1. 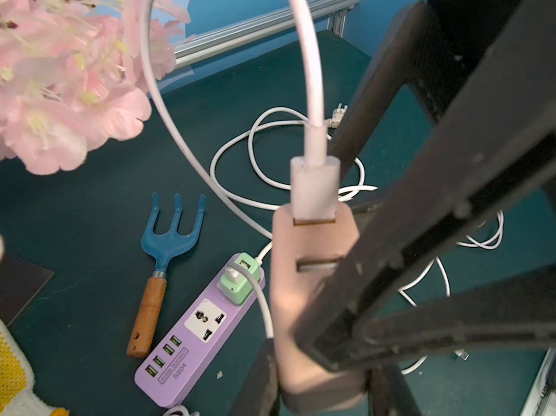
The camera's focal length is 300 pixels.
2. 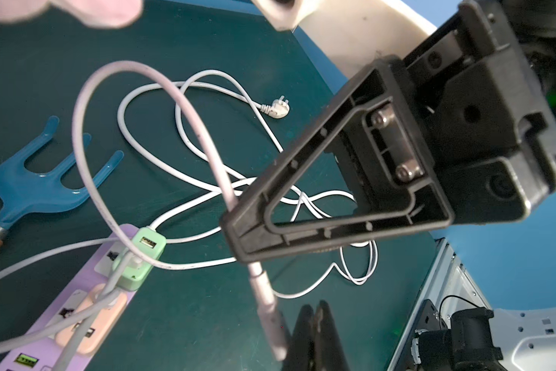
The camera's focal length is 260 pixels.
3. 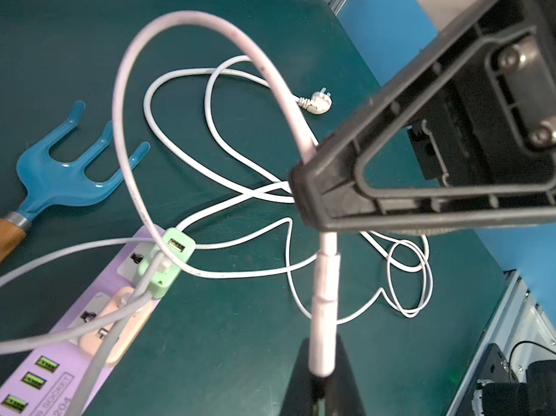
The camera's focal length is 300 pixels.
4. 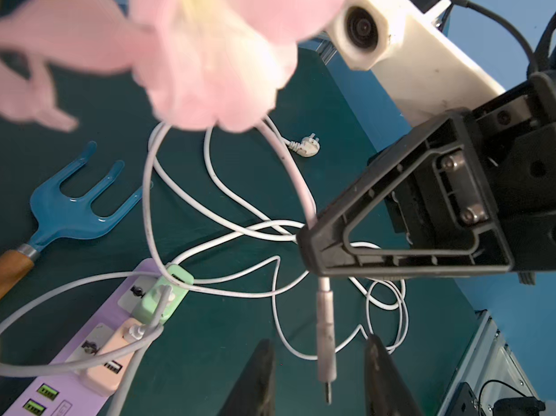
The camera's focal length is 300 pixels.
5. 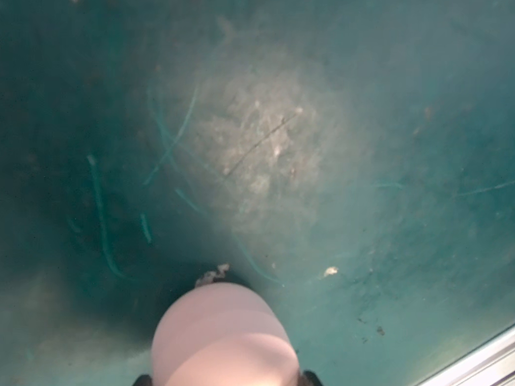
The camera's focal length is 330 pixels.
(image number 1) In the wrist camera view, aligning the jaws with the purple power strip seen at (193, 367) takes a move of 5 inches left and 8 inches down.
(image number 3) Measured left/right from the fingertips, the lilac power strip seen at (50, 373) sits 7 inches left.
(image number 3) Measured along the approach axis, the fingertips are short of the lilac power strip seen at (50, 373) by 2 inches.
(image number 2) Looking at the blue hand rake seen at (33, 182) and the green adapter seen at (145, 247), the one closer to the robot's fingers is the green adapter.
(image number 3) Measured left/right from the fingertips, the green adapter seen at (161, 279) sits 4 inches left.
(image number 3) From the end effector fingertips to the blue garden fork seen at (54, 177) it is 11 inches.
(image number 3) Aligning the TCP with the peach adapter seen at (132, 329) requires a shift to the left.
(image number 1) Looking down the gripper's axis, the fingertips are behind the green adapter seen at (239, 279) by 7 inches.
